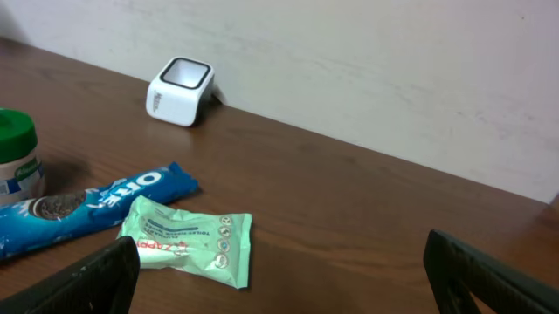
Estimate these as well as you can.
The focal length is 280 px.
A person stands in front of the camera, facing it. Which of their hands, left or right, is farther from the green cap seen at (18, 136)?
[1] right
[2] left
2
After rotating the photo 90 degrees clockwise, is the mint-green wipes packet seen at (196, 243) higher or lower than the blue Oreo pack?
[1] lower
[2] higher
1
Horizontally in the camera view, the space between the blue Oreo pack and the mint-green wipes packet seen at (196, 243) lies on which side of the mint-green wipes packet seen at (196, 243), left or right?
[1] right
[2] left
2
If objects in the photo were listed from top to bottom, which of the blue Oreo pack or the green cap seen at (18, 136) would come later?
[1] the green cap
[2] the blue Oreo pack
2
